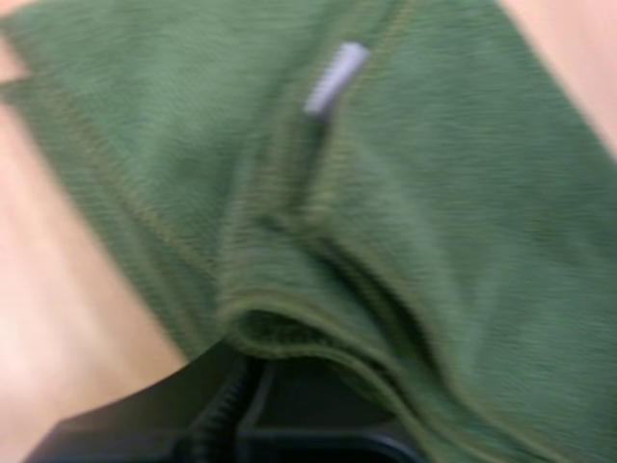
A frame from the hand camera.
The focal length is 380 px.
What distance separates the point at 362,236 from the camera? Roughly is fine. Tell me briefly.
Approximately 13 cm.
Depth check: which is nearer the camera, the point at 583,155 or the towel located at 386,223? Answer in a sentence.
The towel located at 386,223 is closer.
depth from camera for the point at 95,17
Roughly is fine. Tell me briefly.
About 12 cm.
